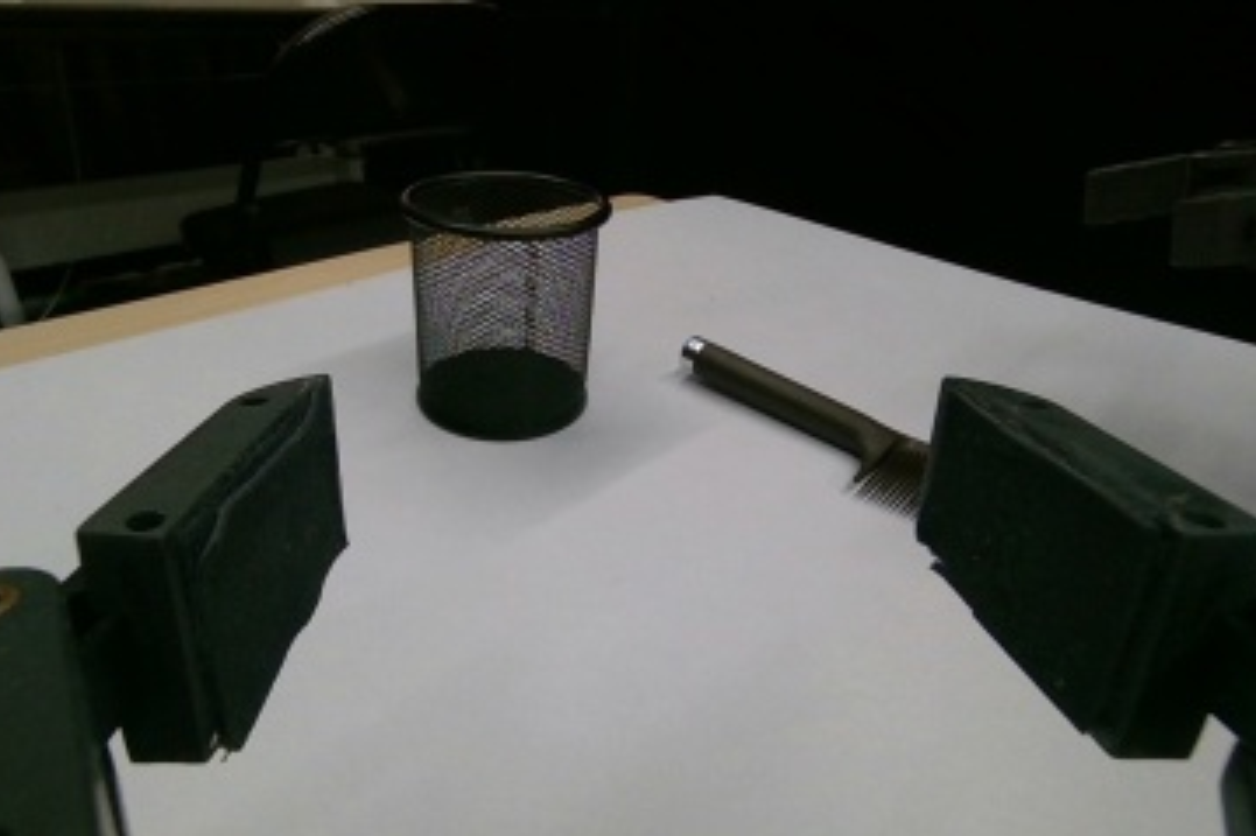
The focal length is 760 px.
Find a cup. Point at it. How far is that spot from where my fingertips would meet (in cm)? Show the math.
Where the fingertips would meet: at (651, 433), depth ≈ 11.2 cm
Cup: at (502, 306), depth ≈ 31.1 cm
Ahead = object depth - fingertip depth = 31.1 - 11.2 = 19.9 cm
Right of the fingertips ≈ -4.3 cm
Down from the fingertips ≈ -4.9 cm
Straight-line distance = √(ahead² + right² + down²) = √(19.9² + (-4.3)² + (-4.9)²) = 20.9 cm
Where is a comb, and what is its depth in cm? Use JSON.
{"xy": [813, 411], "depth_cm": 35.9}
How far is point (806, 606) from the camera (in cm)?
26.7
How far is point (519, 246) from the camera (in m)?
0.29
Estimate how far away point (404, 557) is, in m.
0.28
